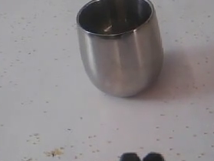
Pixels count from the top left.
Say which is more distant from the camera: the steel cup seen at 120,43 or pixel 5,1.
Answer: pixel 5,1
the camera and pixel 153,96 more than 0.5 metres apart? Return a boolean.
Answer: false
